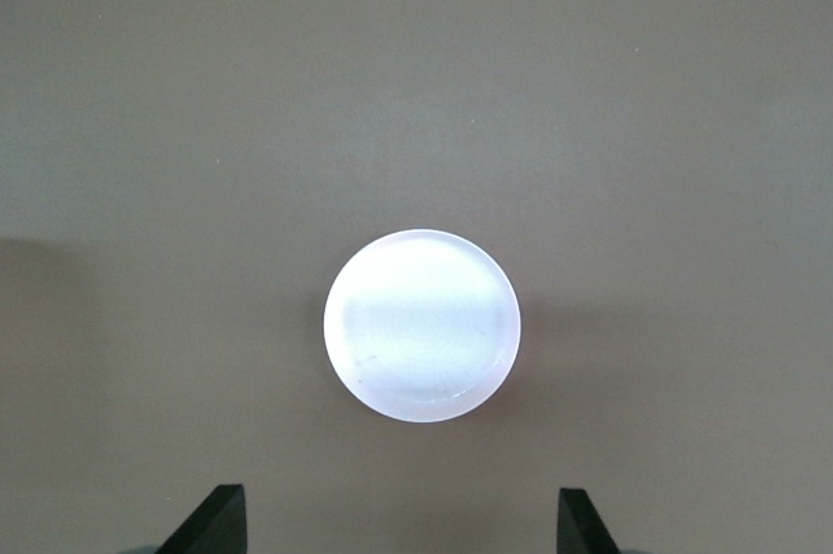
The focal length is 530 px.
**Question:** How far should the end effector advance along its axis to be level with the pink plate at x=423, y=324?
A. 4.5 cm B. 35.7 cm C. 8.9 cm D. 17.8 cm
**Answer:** B

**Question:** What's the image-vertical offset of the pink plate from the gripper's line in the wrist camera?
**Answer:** up 0.3 cm

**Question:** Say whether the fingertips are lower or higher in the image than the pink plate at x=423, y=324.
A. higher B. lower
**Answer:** B

